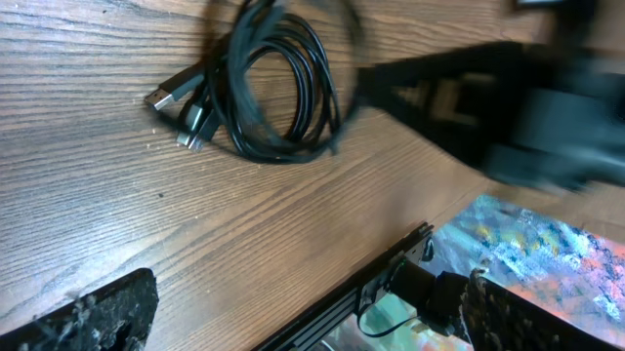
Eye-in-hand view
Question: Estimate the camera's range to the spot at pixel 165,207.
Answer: Approximately 236 millimetres.

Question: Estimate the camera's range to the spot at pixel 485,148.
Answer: Approximately 161 millimetres.

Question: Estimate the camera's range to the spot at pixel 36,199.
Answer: Approximately 178 millimetres.

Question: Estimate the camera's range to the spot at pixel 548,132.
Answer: Approximately 143 millimetres.

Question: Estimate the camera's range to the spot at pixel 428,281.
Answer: Approximately 478 millimetres.

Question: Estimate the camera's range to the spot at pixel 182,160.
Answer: Approximately 232 millimetres.

